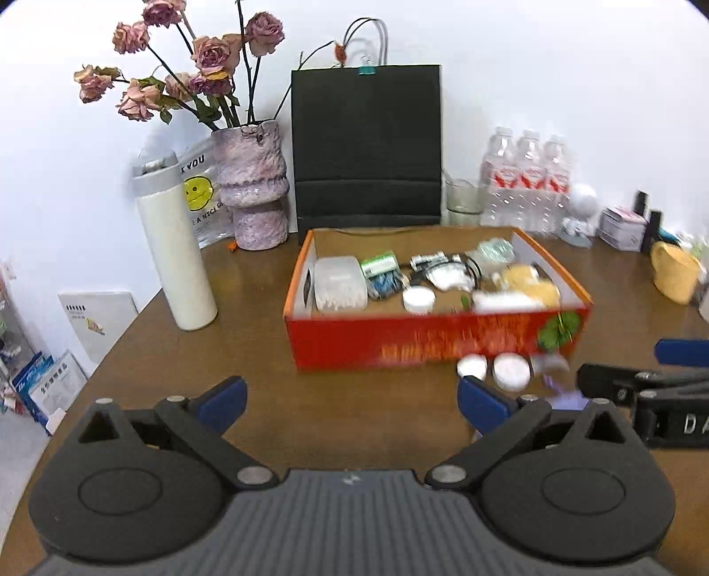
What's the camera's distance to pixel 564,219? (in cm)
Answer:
60.1
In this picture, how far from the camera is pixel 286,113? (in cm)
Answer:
54.1
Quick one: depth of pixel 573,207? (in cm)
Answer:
56.5
